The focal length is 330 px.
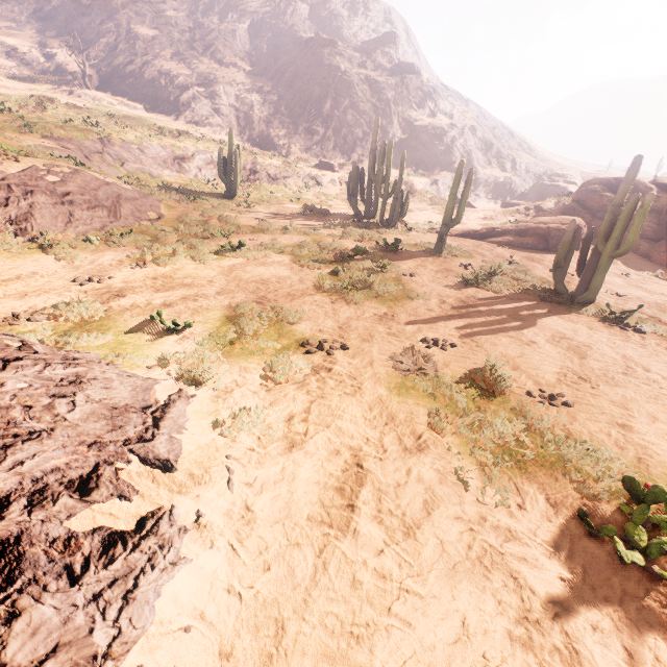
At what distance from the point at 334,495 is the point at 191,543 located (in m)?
1.37

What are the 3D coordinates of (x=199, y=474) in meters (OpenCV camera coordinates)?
(-1.29, 1.36, 3.21)

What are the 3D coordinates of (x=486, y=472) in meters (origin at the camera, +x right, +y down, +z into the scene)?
(1.78, 1.62, 3.89)

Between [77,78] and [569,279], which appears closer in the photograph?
[569,279]

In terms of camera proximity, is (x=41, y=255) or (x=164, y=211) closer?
(x=41, y=255)

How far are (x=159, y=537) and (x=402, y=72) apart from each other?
235ft

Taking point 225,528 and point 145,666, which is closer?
point 145,666

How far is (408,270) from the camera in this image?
38.2ft

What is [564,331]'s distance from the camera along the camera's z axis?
310 inches

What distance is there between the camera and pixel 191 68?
52.5m

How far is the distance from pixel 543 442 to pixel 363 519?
2745 mm

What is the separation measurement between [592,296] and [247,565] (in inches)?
422

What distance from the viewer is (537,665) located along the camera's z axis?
2367 mm

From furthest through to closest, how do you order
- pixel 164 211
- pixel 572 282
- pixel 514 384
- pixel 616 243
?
pixel 164 211 > pixel 572 282 > pixel 616 243 > pixel 514 384

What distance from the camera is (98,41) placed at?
2105 inches

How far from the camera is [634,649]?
2508 millimetres

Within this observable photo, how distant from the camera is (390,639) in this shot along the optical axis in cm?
243

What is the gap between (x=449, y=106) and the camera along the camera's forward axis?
54.5 metres

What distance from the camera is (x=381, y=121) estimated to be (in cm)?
4850

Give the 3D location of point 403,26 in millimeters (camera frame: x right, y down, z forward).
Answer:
(16743, -73050, 79375)

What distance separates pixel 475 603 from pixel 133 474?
9.91ft

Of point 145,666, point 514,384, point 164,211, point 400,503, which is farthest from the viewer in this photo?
point 164,211

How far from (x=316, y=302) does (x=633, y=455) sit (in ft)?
20.4
